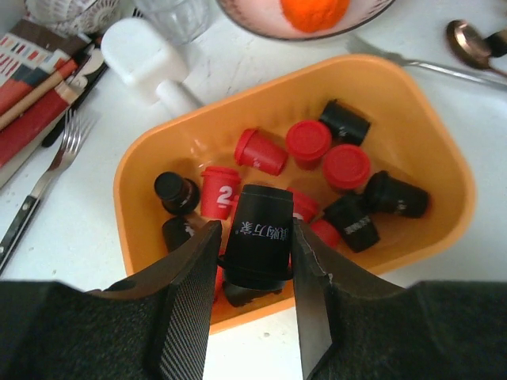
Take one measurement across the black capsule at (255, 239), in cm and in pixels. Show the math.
Physical size ≈ 4.6 cm
Edge pixels: (255, 289), (257, 185)
Size in the image = √((257 - 255)² + (289 - 185)²) = 104 px
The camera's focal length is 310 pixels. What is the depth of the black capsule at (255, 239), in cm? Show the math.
Depth = focal length · physical size / size in the image = 310 · 4.6 / 104 = 13.7 cm
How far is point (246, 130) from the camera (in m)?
0.278
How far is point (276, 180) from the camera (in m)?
0.285
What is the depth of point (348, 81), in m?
0.257
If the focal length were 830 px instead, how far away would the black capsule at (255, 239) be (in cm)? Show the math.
Depth = focal length · physical size / size in the image = 830 · 4.6 / 104 = 36.7 cm
